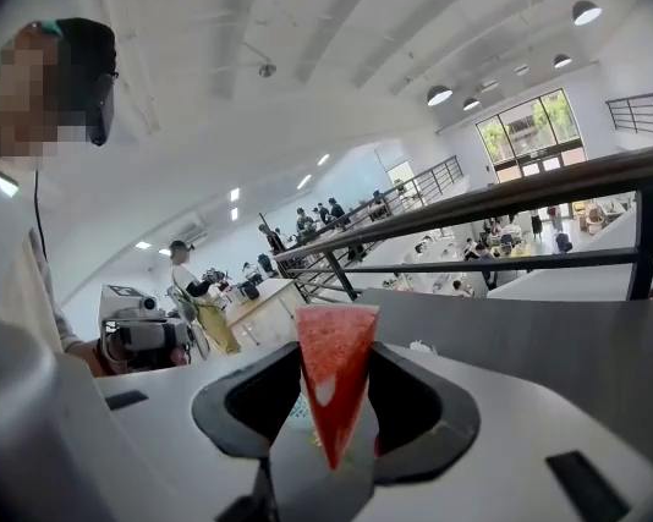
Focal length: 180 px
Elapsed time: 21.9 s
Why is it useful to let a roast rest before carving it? Resting helps the meat keep more of its juices when it is cut.
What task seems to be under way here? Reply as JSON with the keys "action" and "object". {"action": "holding or moving with a gripper", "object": "red wedge-shaped piece"}
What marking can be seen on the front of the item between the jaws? A pale, whitish patch
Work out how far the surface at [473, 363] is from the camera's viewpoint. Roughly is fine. 0.3 meters.
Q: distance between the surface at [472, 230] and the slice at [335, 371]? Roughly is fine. 7.5 meters.
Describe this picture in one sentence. A gripper holds a red wedge-shaped piece, like a slice of watermelon, above a light surface in a large white room with railings and people in the background.
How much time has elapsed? 21.9 s
